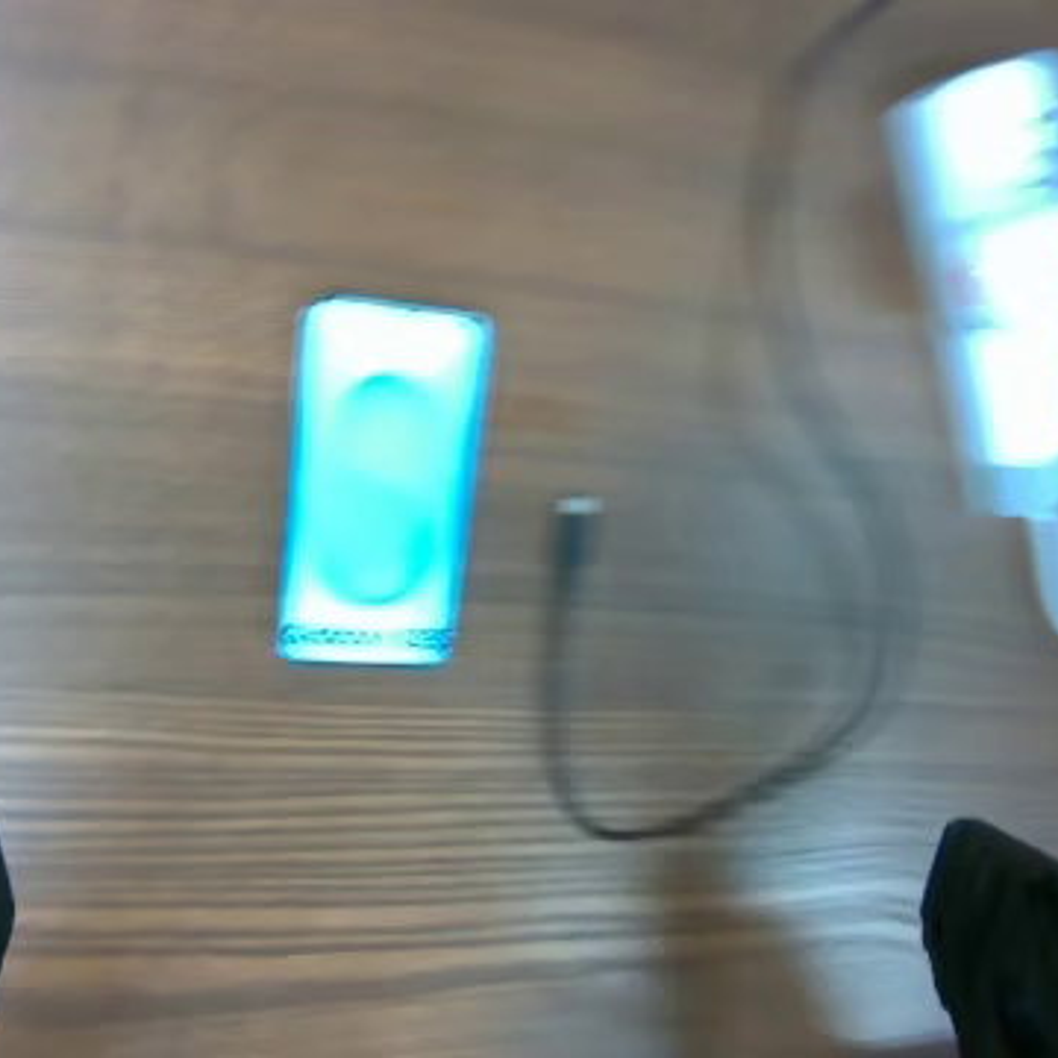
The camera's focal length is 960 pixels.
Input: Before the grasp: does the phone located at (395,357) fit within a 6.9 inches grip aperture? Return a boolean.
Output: true
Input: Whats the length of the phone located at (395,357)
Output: 5.8 inches
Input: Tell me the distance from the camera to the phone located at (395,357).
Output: 14.5 inches
